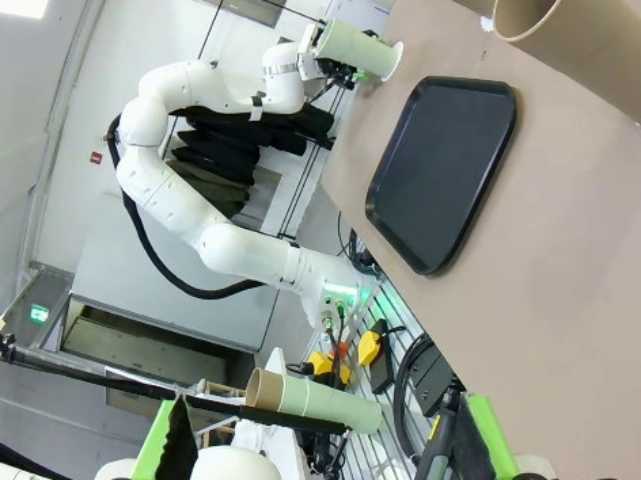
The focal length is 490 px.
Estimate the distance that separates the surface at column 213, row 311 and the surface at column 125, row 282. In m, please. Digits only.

0.901

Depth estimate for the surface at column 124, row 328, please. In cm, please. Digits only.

472.8

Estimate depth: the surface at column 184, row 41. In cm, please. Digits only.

403.1

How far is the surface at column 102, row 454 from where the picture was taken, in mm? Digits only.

3086

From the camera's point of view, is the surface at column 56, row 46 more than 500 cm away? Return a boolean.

false

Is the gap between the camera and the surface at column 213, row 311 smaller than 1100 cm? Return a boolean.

true

